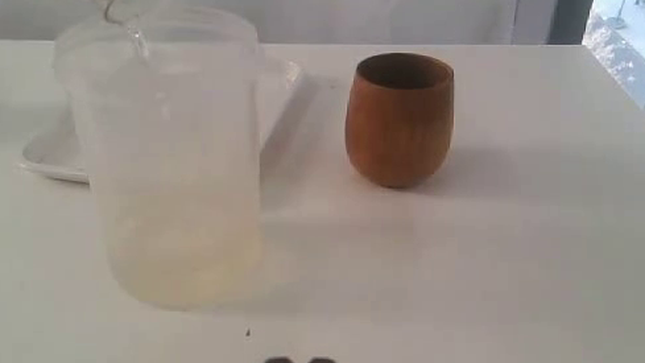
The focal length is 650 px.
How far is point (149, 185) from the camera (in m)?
0.31
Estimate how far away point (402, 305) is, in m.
0.37
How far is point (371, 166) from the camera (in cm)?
45.9
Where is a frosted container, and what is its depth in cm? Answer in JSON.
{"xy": [164, 108], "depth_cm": 28.5}
